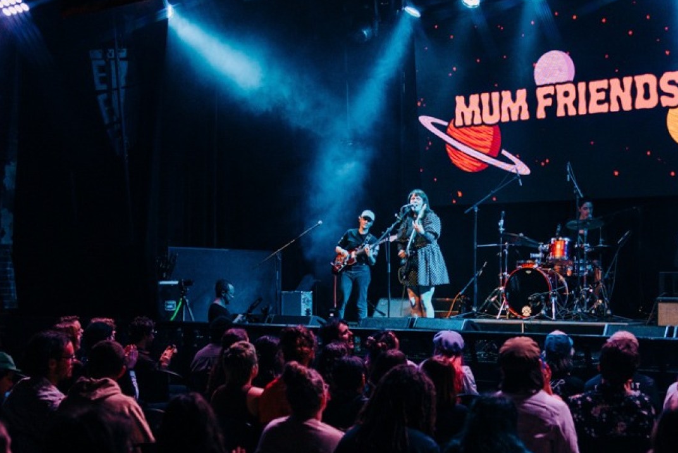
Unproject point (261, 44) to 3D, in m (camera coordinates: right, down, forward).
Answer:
(-1.32, -3.09, 14.70)

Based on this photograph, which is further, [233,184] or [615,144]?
[233,184]

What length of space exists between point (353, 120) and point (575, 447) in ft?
37.3

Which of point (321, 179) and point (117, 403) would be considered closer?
point (117, 403)

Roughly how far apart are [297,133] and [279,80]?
0.95 metres

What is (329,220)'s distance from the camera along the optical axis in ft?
49.3

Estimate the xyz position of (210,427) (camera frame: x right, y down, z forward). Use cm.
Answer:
(-43, 68, 296)

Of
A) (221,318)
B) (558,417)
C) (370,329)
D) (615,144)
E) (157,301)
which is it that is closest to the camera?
(558,417)

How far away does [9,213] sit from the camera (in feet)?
42.8

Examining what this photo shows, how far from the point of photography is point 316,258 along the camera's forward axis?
1512cm

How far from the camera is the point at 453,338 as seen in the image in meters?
5.38

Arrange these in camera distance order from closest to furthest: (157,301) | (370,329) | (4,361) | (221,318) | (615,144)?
1. (4,361)
2. (221,318)
3. (370,329)
4. (157,301)
5. (615,144)

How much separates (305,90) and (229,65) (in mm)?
1372

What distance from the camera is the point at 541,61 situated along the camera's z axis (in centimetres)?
1276

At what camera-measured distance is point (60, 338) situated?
171 inches

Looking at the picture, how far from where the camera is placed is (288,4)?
13.8 meters

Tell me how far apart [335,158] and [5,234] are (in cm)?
545

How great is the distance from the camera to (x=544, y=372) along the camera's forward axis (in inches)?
162

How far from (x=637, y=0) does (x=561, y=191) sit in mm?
2859

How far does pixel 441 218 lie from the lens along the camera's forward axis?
14.3 metres

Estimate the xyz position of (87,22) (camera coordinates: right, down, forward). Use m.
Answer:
(-3.07, -2.49, 10.57)

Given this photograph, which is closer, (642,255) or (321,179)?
(642,255)

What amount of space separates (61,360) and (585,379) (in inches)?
177
